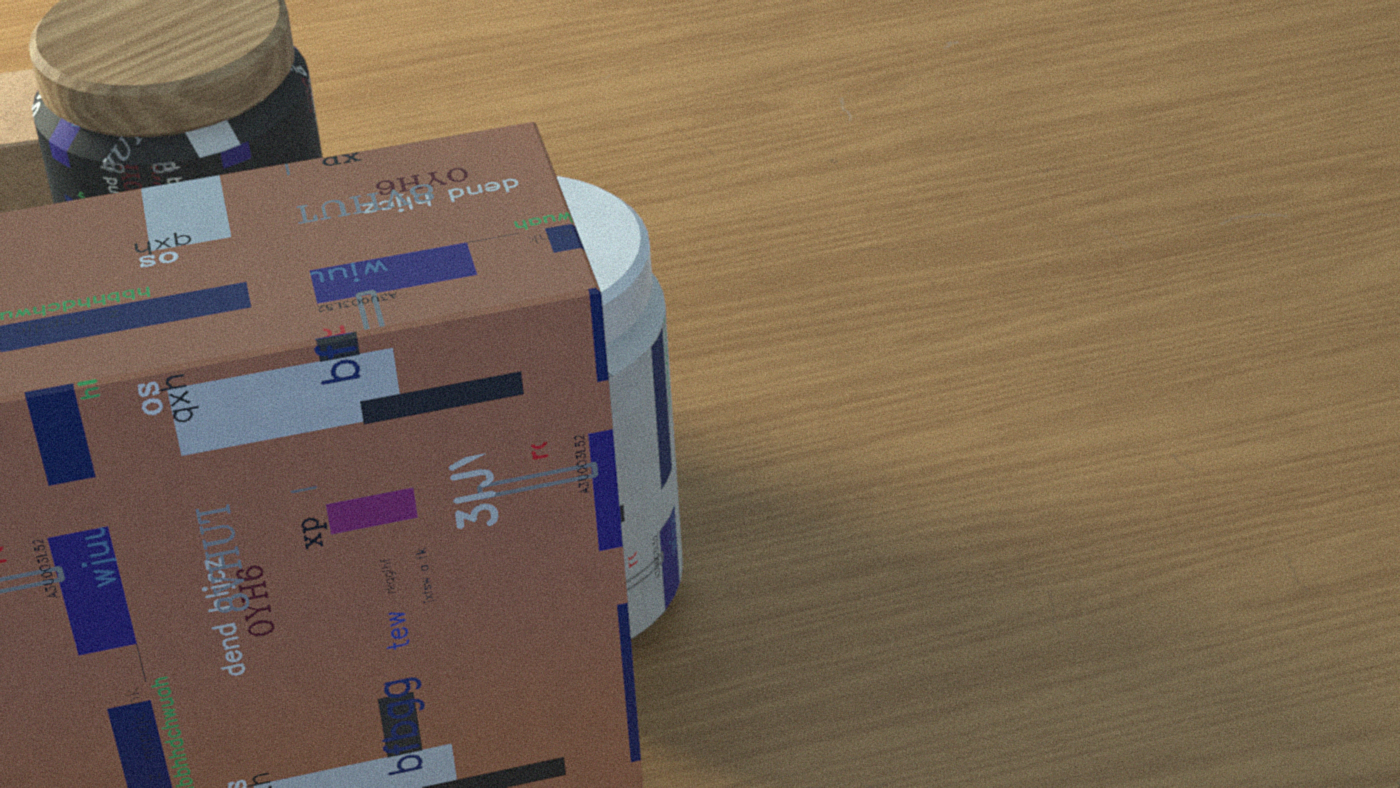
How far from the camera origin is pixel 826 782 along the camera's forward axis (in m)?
0.611

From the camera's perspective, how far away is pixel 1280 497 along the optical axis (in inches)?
26.92

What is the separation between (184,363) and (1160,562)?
31.2 centimetres

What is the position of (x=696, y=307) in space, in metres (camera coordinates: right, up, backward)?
(-0.001, 0.026, -0.763)

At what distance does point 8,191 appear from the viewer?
76.2 cm

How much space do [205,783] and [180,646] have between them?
0.036m

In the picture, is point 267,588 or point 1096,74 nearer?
point 267,588

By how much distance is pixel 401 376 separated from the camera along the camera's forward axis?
1.469ft

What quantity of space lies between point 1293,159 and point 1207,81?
0.052 metres

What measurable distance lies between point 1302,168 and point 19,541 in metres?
0.481

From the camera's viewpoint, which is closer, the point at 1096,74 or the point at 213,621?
the point at 213,621

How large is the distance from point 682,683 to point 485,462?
18.8 cm

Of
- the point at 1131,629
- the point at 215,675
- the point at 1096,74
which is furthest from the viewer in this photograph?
the point at 1096,74

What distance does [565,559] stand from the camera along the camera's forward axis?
0.482 m

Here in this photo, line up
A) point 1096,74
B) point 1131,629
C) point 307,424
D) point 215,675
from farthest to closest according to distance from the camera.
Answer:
point 1096,74 → point 1131,629 → point 215,675 → point 307,424

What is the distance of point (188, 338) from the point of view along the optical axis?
1.448 ft

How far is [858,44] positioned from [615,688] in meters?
0.419

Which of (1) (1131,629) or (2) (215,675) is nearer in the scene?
(2) (215,675)

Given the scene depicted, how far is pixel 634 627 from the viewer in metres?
0.643

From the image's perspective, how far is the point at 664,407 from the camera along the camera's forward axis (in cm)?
62.1

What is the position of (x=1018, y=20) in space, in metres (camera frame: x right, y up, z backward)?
(0.109, 0.128, -0.886)

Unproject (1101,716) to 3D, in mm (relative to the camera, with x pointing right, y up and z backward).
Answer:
(97, -78, -623)

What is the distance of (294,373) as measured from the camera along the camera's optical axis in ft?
1.449
